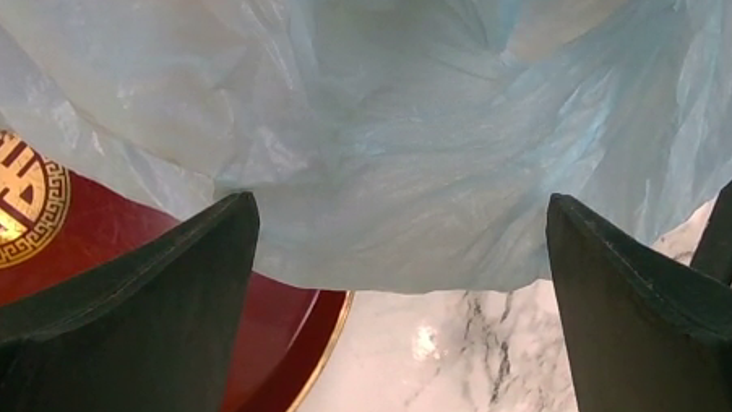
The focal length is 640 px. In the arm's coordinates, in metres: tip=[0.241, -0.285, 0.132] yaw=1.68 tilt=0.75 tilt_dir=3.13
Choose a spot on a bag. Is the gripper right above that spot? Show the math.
Bag: at (301, 0)
Where the gripper would land: (396, 200)
Offset right in the image ≈ -0.020 m
Offset up in the image ≈ 0.047 m
Image right, in the arm's axes = (cos(yaw), sin(yaw)) = (cos(1.68), sin(1.68)) = (-0.109, 0.994)
Image up, in the arm's axes = (-sin(yaw), cos(yaw)) = (-0.994, -0.109)
Move = offset right · image right + offset up · image up = -0.020 · (-0.109, 0.994) + 0.047 · (-0.994, -0.109) = (-0.045, -0.025) m
New position = tip + move = (0.241, -0.285) + (-0.045, -0.025) = (0.196, -0.310) m
Distance to move = √((-0.045)² + (-0.025)²) = 0.051 m
Lined up (within 0.02 m)? 0.051 ≥ 0.02, so no
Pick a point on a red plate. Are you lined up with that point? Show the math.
Red plate: at (2, 223)
Where the gripper would land: (396, 200)
Offset right in the image ≈ -0.149 m
Offset up in the image ≈ -0.031 m
Image right, in the arm's axes = (cos(yaw), sin(yaw)) = (cos(1.68), sin(1.68)) = (-0.109, 0.994)
Image up, in the arm's axes = (-sin(yaw), cos(yaw)) = (-0.994, -0.109)
Move = offset right · image right + offset up · image up = -0.149 · (-0.109, 0.994) + (-0.031) · (-0.994, -0.109) = (0.047, -0.145) m
New position = tip + move = (0.241, -0.285) + (0.047, -0.145) = (0.288, -0.430) m
Distance to move = √(0.047² + (-0.145)²) = 0.152 m
Lined up (within 0.02 m)? 0.152 ≥ 0.02, so no
